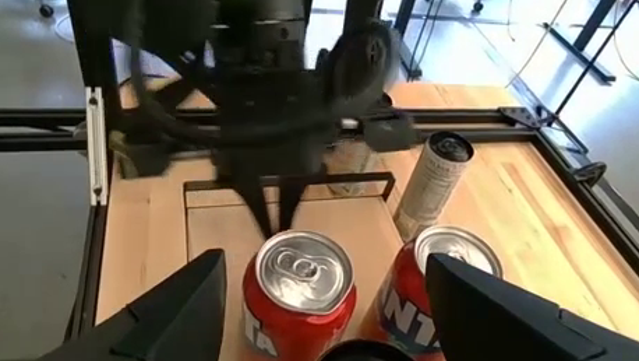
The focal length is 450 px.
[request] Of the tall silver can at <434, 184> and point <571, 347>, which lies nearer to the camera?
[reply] Point <571, 347> is the nearer one.
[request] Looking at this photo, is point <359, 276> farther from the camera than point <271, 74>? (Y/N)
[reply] Y.
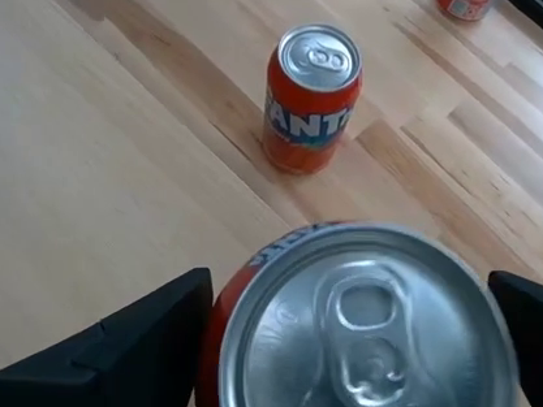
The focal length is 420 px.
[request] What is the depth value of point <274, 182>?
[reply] I'd say 376 mm.
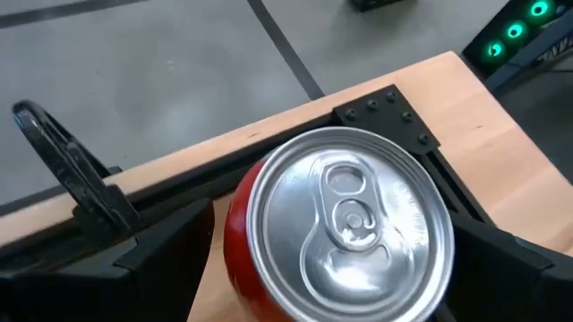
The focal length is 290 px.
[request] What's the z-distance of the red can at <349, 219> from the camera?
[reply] It's about 76 mm away.
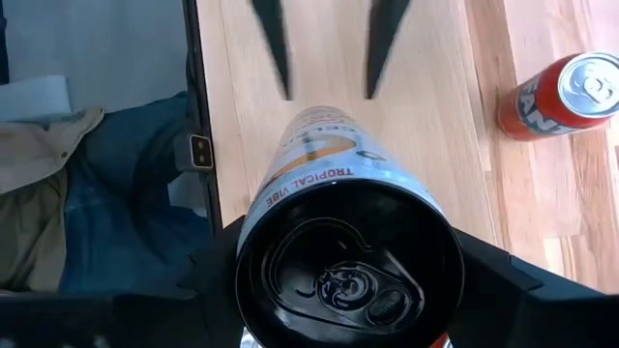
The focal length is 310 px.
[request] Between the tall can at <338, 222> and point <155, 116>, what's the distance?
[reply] About 742 mm apart.
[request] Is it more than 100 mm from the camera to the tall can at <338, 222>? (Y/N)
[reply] N.
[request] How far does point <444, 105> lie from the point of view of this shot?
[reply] Point <444, 105> sits about 251 mm away.
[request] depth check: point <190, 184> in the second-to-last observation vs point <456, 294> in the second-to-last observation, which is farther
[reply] Point <190, 184> in the second-to-last observation is the more distant one.
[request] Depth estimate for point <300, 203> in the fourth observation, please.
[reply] Point <300, 203> in the fourth observation sits about 74 mm away.
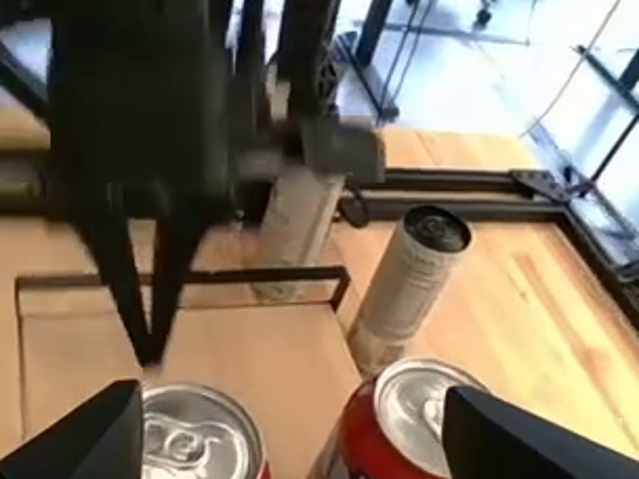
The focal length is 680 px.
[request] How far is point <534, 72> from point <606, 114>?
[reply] ~387 mm
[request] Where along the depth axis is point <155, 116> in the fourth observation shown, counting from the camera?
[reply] It's 704 mm away.
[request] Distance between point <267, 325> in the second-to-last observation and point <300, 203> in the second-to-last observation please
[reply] The distance is about 32 mm.
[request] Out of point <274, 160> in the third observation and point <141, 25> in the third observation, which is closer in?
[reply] Point <274, 160> in the third observation is closest.
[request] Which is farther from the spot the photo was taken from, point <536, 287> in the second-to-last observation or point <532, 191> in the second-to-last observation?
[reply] The more distant is point <532, 191> in the second-to-last observation.
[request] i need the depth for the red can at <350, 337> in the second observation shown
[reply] Looks like 76 mm.
